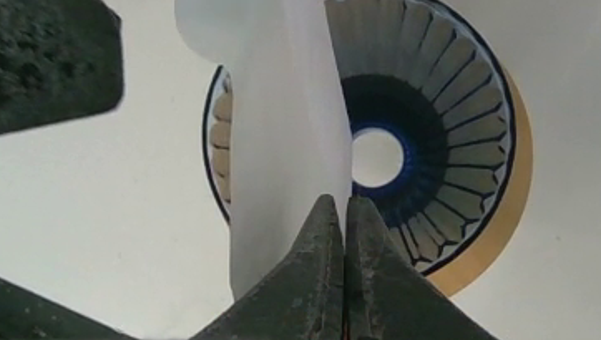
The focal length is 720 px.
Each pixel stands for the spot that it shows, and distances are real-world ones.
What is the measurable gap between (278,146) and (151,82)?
1.022 feet

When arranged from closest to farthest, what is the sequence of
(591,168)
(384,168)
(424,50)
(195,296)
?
(424,50)
(384,168)
(591,168)
(195,296)

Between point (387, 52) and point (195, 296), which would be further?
point (195, 296)

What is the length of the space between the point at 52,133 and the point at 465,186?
29.3cm

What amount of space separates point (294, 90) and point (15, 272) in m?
0.35

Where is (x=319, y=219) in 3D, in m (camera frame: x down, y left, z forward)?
(0.008, -0.004, 0.124)

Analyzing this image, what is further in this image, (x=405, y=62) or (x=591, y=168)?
(x=591, y=168)

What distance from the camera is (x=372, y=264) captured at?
0.10m

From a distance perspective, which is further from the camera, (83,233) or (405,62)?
(83,233)

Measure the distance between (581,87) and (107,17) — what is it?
1.201ft

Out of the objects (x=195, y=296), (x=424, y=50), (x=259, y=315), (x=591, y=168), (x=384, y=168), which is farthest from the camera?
(x=195, y=296)

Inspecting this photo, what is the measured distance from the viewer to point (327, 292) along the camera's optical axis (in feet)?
0.31

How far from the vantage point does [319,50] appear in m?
0.15

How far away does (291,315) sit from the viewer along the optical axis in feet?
0.28

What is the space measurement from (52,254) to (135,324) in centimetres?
6.6

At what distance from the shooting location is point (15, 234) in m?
0.44

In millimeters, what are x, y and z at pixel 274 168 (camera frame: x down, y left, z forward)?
(0, 5, 144)

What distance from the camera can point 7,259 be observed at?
0.44 meters

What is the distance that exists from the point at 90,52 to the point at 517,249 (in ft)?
1.14

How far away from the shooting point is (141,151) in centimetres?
43.5

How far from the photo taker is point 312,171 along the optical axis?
5.55 inches

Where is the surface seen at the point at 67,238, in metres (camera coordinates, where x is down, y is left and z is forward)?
(0.040, 0.137, 0.438)

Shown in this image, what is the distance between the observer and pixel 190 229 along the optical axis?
1.394ft
